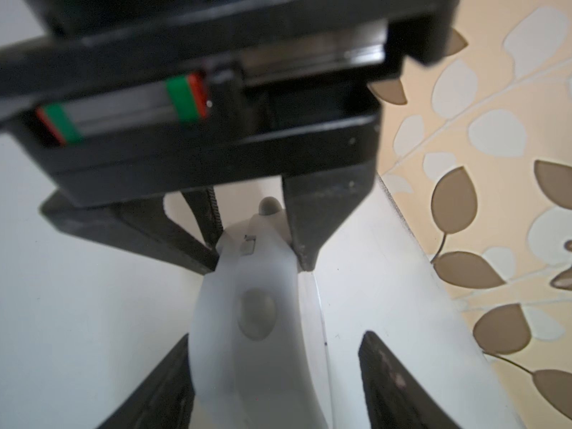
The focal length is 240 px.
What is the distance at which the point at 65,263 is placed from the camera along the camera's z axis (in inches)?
5.52

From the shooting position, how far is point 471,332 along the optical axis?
0.471 metres

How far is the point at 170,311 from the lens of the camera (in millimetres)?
166

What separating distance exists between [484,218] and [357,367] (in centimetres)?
34.0

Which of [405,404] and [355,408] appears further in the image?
[355,408]

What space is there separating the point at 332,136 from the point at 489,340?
58.6cm

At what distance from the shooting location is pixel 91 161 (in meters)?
0.052

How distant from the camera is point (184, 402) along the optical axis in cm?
8.3

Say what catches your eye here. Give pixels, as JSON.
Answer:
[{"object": "grey button", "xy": [255, 314]}]

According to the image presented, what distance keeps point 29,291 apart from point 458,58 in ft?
1.853

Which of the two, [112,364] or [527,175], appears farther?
[527,175]

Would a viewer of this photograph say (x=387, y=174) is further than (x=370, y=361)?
Yes

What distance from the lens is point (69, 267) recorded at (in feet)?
0.462

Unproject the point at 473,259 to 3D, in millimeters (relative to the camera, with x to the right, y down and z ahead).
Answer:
(330, 75, 443)

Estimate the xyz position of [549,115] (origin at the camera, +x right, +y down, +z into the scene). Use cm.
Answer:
(36.8, -13.0, 35.1)

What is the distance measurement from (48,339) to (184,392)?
10.0cm

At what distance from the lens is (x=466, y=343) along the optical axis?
437 mm

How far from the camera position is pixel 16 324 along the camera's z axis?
0.389 feet
